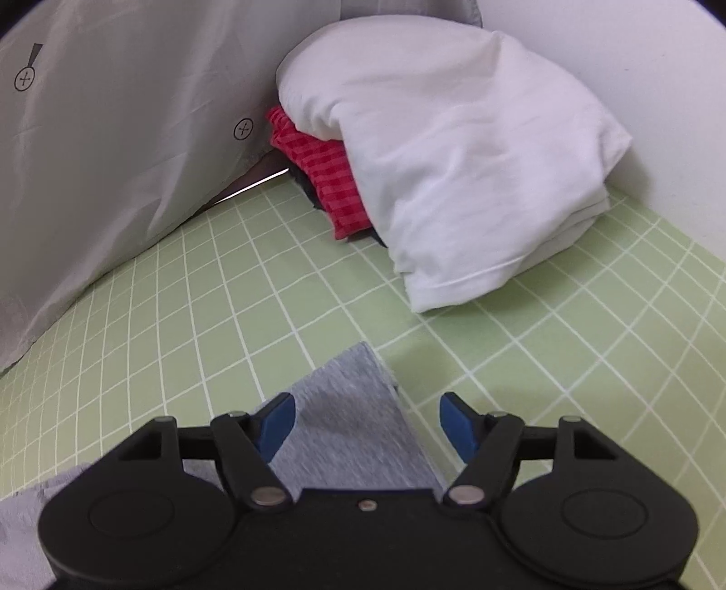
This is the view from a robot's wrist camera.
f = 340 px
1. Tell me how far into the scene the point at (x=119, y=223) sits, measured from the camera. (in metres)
Approx. 0.318 m
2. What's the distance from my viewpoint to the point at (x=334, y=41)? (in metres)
Approx. 0.250 m
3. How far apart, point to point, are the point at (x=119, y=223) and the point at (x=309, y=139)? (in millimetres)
Approx. 260 mm
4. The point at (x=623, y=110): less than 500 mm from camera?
Yes
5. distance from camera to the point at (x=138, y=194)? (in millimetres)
Approx. 311 mm
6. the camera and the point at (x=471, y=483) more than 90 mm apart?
No
